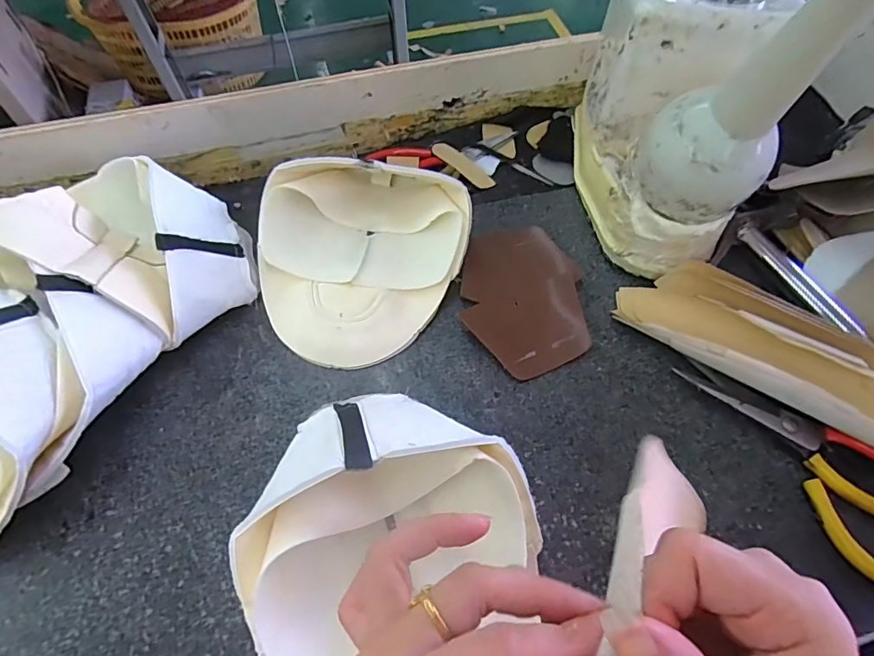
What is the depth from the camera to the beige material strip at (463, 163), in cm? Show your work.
Opposite edges: (435, 143), (492, 187)
Real size parallel to the image plane ≈ 7.7 cm
Size in pixels = √((492 - 435)² + (187 - 143)²) = 72 px
Focal length ≈ 490 px
Depth = focal length × real size / size in pixels = 490 × 7.7 / 72 = 52.4 cm
